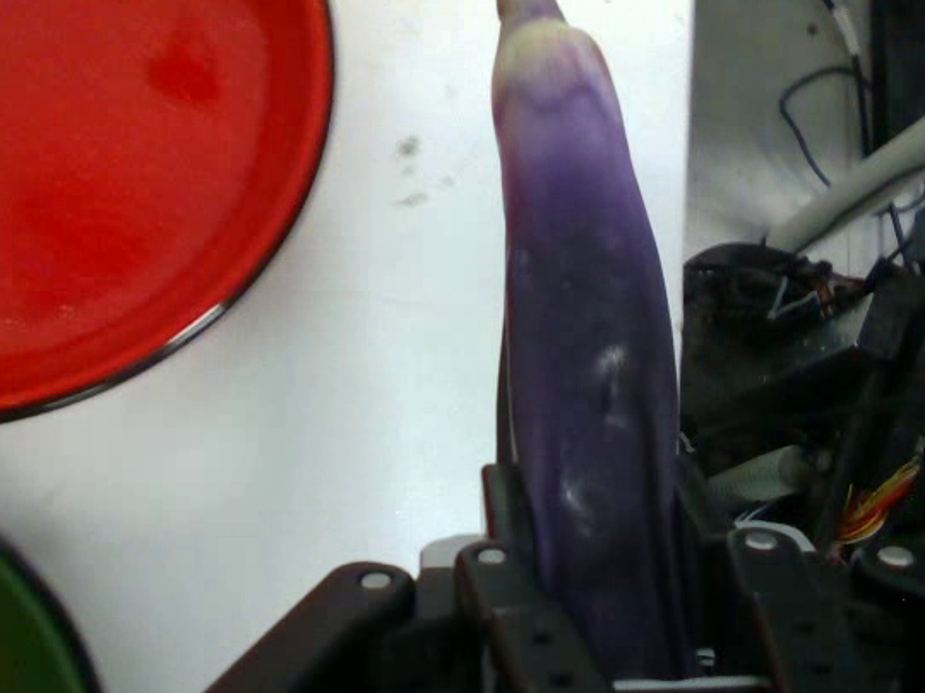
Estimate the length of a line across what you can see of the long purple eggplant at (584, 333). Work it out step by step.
Physical size ≈ 2.9 cm
Opposite edges: (504, 338), (670, 328)
Apparent size = √((670 - 504)² + (338 - 328)²) = 166 px
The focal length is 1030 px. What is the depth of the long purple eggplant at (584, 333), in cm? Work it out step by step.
Depth = focal length × physical size / apparent size = 1030 × 2.9 / 166 = 18.0 cm
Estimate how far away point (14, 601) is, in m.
0.289
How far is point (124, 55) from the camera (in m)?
0.358
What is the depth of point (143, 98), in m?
0.355
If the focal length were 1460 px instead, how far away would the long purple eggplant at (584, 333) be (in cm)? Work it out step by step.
Depth = focal length × physical size / apparent size = 1460 × 2.9 / 166 = 25.5 cm
